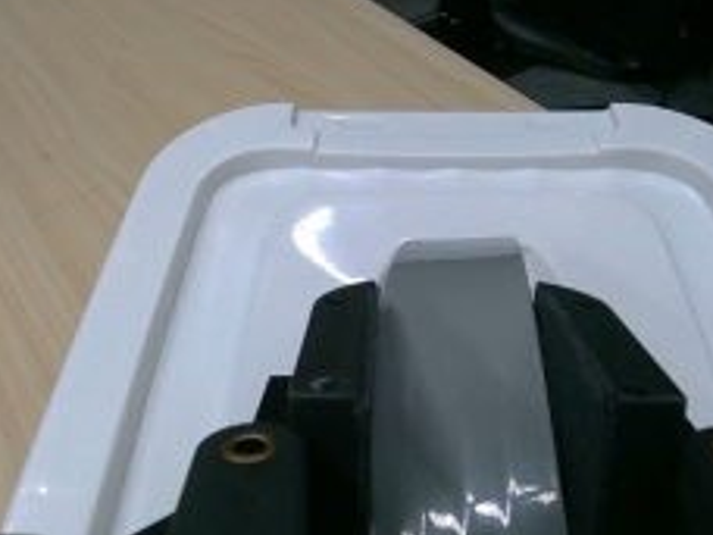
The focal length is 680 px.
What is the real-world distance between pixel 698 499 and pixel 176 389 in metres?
0.101

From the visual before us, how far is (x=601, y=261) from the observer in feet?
0.554

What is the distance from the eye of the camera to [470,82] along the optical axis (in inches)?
17.33

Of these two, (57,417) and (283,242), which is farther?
(283,242)

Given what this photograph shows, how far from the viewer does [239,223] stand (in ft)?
0.577

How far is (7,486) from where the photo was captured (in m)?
0.266

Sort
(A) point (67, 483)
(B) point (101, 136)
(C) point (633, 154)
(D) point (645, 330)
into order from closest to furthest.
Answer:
(A) point (67, 483)
(D) point (645, 330)
(C) point (633, 154)
(B) point (101, 136)

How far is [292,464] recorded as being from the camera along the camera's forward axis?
0.065m

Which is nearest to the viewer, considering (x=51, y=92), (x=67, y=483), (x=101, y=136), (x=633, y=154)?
(x=67, y=483)

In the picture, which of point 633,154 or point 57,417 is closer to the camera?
point 57,417

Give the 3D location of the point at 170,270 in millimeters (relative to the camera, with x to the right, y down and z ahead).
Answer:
(-41, 1, 152)

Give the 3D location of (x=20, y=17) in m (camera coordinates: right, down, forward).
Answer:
(-0.244, -0.182, 0.510)

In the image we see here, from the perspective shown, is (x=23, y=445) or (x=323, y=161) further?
(x=23, y=445)

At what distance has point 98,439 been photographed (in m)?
0.110

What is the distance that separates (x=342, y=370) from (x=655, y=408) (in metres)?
0.033

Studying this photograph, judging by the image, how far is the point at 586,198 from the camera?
182 mm

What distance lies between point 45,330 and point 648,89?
160.3cm

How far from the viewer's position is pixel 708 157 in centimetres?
18.1

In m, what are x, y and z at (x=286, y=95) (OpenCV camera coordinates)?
(-0.044, -0.108, 0.435)

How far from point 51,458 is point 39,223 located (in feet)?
0.940

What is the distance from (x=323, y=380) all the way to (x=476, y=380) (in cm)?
2.1

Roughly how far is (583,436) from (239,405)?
7.6 cm

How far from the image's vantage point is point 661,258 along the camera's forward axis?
6.67 inches
